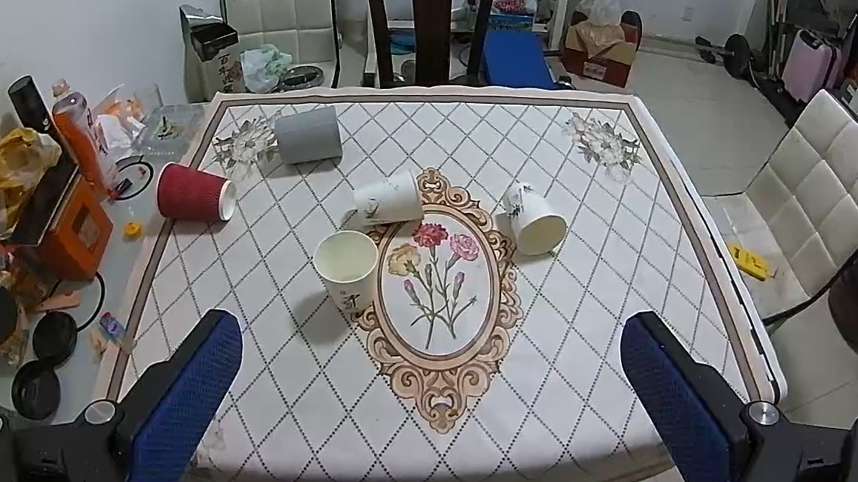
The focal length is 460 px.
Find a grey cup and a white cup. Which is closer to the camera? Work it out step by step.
Grey cup: pixel (306, 136), depth ≈ 70.9 cm
White cup: pixel (387, 199), depth ≈ 63.1 cm
Depths: 63.1 < 70.9
Closer to the camera: white cup
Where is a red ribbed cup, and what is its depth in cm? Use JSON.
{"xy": [194, 192], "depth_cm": 61.4}
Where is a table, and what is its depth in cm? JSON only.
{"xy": [583, 451], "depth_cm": 43.1}
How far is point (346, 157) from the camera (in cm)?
77.3
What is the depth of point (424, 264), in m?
0.62
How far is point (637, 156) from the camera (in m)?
0.80
